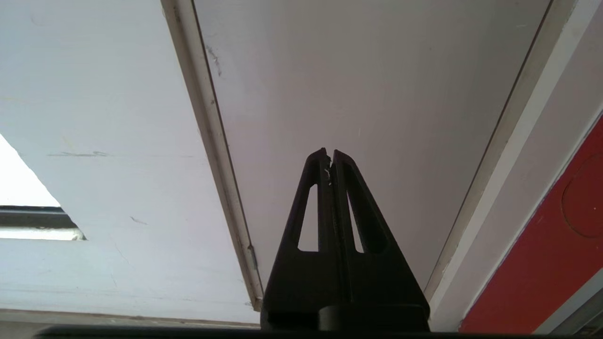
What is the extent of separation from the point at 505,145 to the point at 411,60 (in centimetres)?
25.8

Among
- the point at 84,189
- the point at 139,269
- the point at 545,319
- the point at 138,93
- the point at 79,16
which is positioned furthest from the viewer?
the point at 139,269

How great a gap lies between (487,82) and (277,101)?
0.350 m

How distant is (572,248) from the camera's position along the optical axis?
1.758 ft

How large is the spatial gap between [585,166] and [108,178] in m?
0.907

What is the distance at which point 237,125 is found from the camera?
0.595 metres

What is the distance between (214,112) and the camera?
0.581 metres

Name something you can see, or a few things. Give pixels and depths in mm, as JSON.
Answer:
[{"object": "plain white panel", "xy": [377, 84], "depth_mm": 520}]

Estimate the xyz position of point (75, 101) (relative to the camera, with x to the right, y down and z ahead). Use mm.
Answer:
(-406, -129, 552)

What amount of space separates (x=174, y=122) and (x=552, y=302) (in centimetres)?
77.6

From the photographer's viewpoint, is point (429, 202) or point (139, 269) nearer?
point (429, 202)

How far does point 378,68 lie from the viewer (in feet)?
1.641

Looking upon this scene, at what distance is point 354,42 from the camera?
47.7 centimetres

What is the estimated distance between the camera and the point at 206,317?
3.619 feet

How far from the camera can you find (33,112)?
57.8 cm

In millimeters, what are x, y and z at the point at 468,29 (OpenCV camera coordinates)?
(242, -211, 454)

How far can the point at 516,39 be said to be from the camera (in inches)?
18.01
